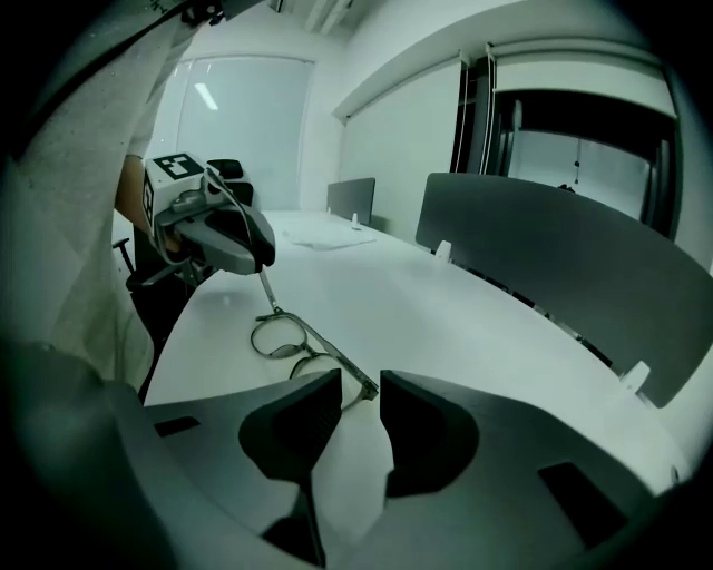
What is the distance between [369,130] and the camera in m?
1.034

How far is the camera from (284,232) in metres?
0.602

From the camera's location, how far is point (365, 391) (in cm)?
13.6

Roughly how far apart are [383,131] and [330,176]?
810 mm

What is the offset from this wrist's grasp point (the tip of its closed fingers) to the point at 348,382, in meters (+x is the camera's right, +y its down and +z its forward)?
(-0.003, 0.034, 0.033)

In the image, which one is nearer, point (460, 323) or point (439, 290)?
point (460, 323)

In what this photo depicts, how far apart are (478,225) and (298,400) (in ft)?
1.658

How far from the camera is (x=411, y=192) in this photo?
84.0cm

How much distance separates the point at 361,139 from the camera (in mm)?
1143

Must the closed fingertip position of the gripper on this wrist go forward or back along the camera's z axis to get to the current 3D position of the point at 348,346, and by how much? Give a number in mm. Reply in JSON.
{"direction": "forward", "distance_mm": 68}

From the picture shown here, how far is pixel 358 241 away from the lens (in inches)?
22.76

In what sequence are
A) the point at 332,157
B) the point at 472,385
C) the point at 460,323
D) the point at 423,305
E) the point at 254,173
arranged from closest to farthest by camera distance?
1. the point at 472,385
2. the point at 460,323
3. the point at 423,305
4. the point at 254,173
5. the point at 332,157

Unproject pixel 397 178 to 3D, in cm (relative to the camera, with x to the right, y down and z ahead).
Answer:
(23.2, -65.1, 90.7)

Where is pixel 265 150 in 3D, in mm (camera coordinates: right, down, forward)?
(-890, -1290, 1226)

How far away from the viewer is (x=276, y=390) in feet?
0.222

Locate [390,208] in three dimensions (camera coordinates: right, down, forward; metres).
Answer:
(0.203, -0.496, 1.015)

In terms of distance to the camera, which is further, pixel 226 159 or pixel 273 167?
pixel 273 167

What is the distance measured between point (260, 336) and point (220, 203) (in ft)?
0.540

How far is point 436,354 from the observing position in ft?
0.570

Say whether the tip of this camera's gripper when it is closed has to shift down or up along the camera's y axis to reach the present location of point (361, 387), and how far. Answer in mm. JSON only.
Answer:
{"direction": "down", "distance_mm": 39}

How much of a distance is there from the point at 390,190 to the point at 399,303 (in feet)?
3.175

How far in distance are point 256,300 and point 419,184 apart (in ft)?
3.018

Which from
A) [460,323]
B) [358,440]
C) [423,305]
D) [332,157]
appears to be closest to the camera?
[358,440]

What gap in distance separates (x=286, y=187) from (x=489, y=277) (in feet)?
5.954

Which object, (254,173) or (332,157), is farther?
(332,157)

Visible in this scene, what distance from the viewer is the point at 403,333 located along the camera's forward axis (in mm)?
201

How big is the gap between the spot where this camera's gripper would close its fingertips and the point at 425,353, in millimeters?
109
